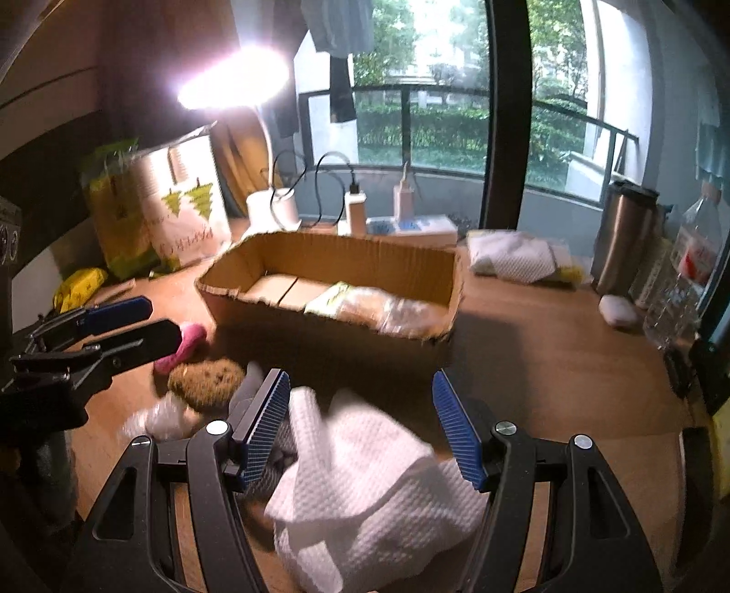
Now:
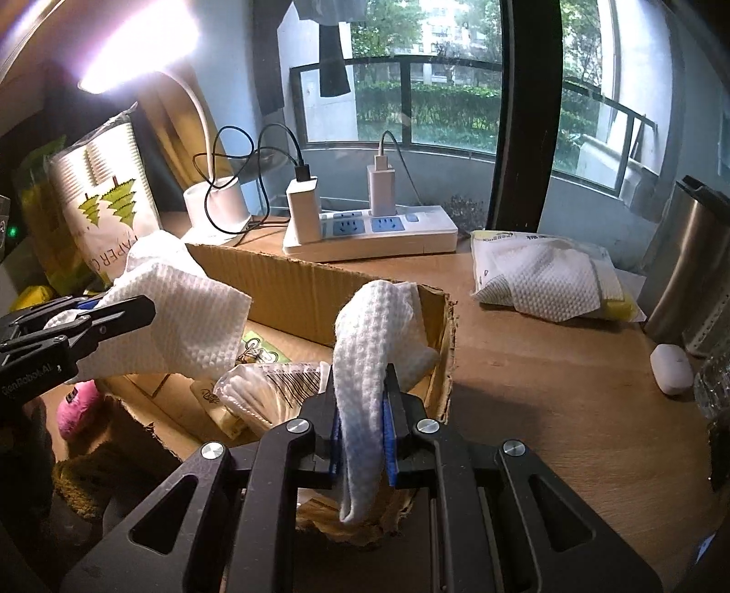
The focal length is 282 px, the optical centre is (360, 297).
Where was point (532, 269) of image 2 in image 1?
[507, 251]
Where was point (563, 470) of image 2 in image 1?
[538, 359]
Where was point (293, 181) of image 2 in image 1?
[347, 195]
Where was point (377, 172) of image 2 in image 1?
[402, 191]
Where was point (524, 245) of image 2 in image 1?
[502, 237]
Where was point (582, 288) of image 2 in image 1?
[541, 260]
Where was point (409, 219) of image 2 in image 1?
[424, 223]
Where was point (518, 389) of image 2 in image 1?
[502, 316]
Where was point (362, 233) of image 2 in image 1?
[393, 232]
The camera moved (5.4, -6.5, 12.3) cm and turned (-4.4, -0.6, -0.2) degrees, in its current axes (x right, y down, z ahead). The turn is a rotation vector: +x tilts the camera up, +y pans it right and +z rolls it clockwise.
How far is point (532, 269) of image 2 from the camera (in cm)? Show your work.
Same point in image 1: (507, 251)
Lens distortion: too large to triangulate
Depth ≈ 21.4 cm
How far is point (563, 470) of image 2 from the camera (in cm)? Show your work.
Same point in image 1: (538, 359)
Lens distortion: too large to triangulate
Depth ≈ 11.7 cm
